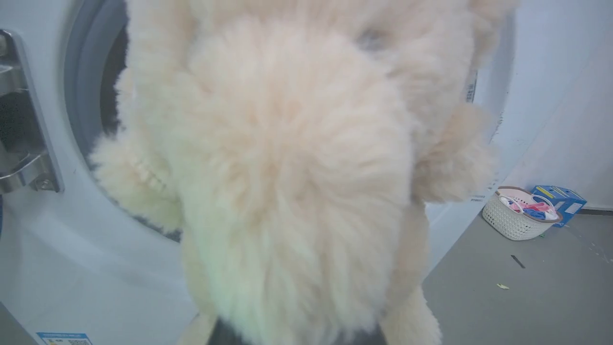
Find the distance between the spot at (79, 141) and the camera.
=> about 19.9 cm
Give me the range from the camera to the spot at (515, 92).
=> about 21.8 cm
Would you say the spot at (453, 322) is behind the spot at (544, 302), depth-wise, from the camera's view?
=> nope
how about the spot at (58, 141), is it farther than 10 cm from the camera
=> yep
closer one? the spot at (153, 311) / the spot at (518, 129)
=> the spot at (518, 129)
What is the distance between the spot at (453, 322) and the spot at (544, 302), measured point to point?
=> about 45.3 cm
